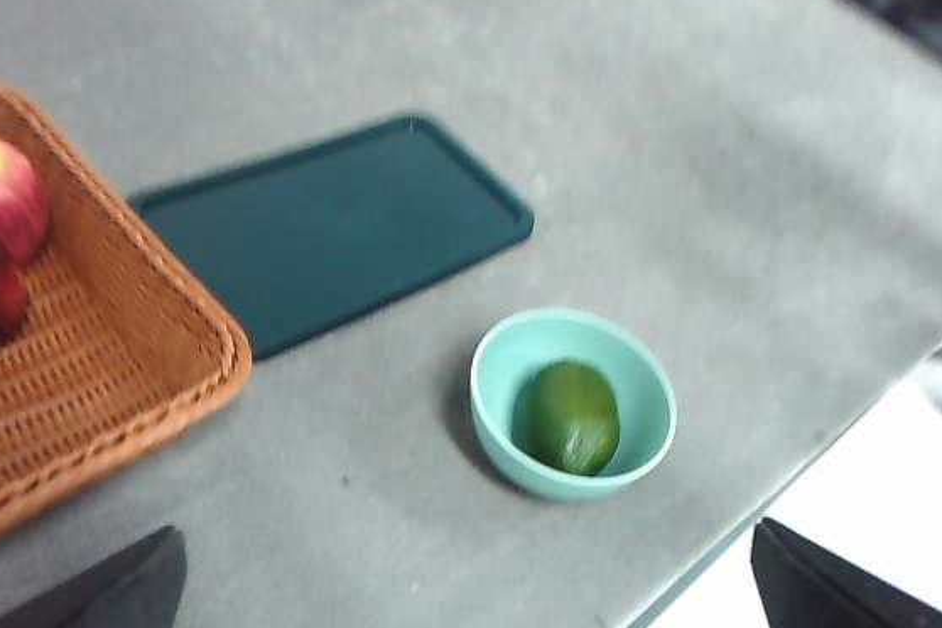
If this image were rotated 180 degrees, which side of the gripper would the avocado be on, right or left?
Left.
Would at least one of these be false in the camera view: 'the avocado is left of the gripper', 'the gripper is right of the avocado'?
Yes.
